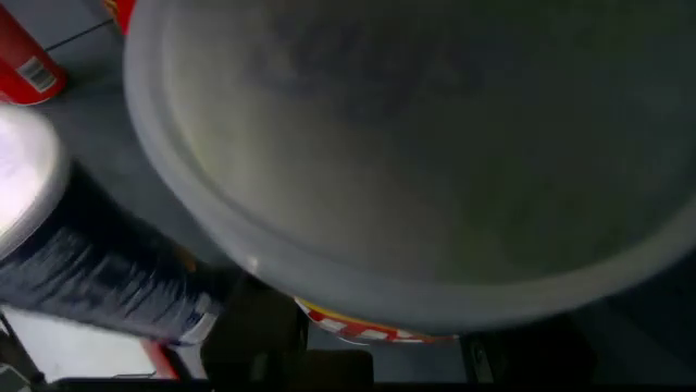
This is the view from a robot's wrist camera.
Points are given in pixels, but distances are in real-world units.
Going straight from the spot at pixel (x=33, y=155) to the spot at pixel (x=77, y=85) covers 40.6 cm.
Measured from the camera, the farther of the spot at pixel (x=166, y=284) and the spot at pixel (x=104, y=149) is the spot at pixel (x=104, y=149).
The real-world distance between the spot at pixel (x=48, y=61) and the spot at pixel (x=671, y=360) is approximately 65.7 cm.
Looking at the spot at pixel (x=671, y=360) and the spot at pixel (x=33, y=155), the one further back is the spot at pixel (x=671, y=360).
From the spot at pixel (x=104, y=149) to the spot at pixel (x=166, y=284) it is 26.3 cm.
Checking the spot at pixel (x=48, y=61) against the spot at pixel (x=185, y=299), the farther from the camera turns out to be the spot at pixel (x=48, y=61).
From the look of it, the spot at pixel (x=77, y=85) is 42.3 cm from the camera.
